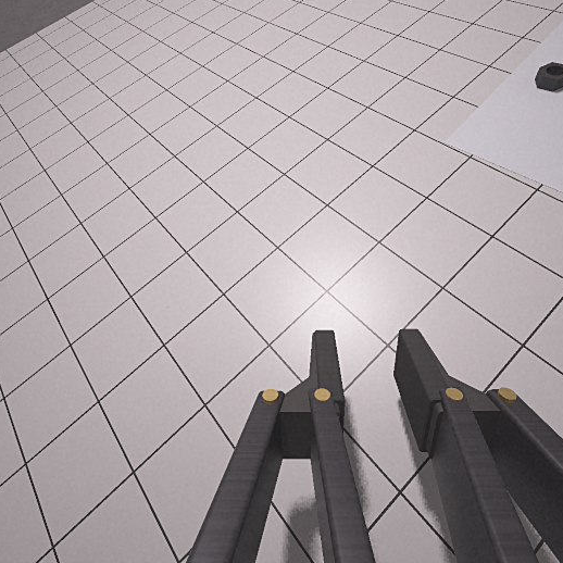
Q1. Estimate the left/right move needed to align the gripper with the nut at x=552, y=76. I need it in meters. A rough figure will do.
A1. right by 0.13

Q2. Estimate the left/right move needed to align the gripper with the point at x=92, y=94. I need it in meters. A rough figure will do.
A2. left by 0.22

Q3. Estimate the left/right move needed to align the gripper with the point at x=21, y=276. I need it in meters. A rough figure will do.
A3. left by 0.21

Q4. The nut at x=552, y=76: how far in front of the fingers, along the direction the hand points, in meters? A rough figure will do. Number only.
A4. 0.14

